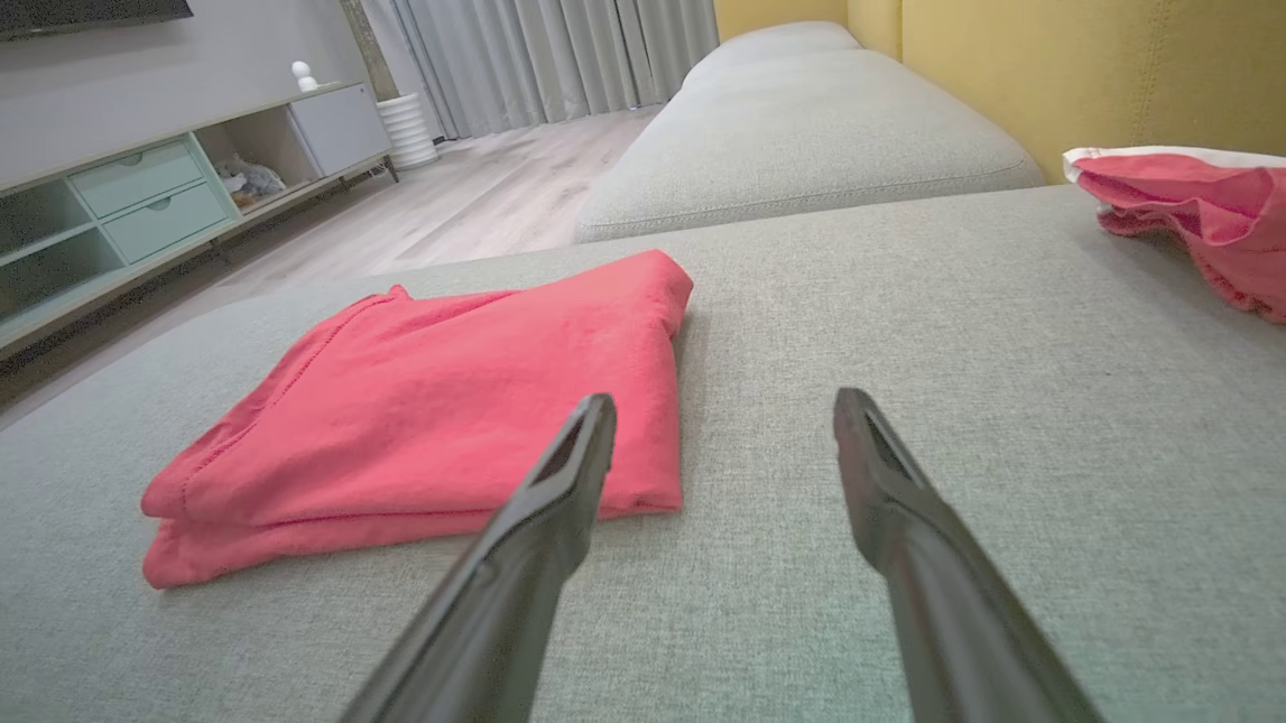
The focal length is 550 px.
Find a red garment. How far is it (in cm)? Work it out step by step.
Location: (435, 399)
Opposite edges: (181, 452), (678, 377)
Span in the image = sqrt((678 - 181)^2 + (452 - 377)^2) = 503 px
True span: about 20.6 cm
Depth = focal length * true span / span in the image = 550 * 20.6 / 503 = 22.5 cm
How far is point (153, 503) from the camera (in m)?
0.20
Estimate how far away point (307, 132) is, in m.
2.31
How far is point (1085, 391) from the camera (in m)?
0.21
